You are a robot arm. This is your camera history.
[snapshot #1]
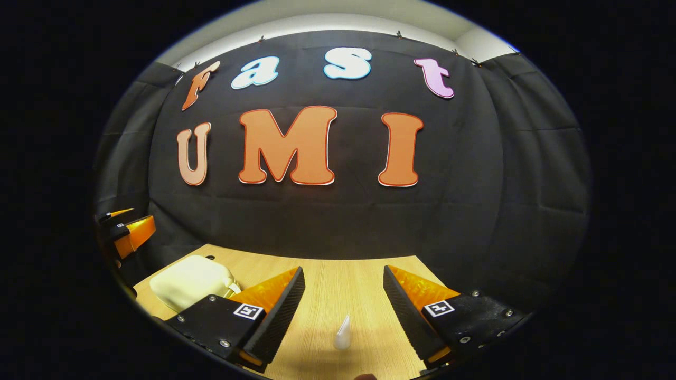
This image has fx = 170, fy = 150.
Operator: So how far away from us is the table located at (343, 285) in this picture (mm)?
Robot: 523
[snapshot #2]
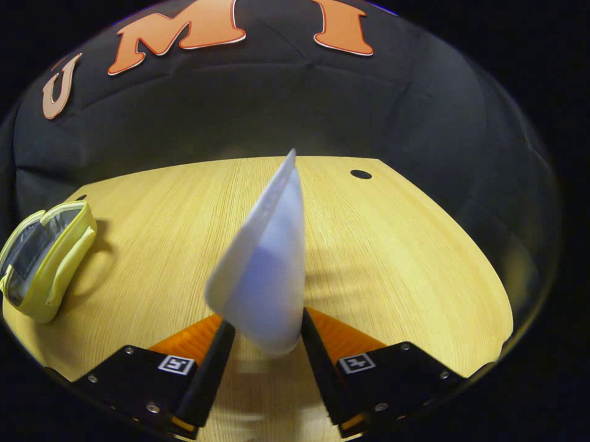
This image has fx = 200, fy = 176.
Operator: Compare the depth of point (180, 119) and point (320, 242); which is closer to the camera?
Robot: point (320, 242)
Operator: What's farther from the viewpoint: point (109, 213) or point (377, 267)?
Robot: point (109, 213)
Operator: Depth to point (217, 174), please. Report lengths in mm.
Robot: 447
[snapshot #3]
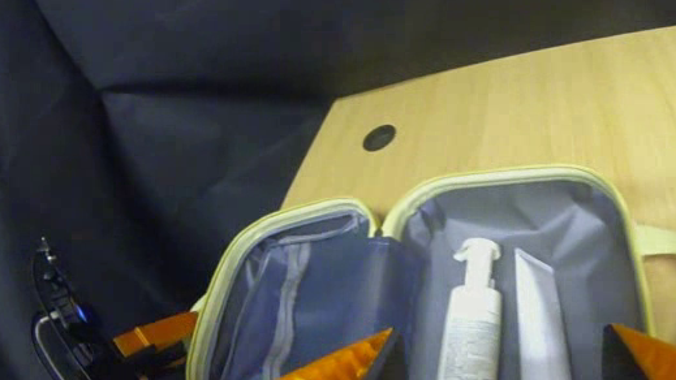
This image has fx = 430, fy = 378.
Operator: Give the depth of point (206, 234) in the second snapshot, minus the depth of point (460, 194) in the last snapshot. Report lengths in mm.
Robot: -104
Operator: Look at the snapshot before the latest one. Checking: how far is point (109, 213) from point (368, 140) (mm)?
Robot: 731
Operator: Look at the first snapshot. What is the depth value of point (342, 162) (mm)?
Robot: 564
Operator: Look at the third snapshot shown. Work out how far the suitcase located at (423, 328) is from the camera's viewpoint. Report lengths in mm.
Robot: 343
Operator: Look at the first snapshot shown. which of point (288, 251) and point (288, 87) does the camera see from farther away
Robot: point (288, 251)
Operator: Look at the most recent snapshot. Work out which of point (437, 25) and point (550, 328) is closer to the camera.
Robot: point (550, 328)
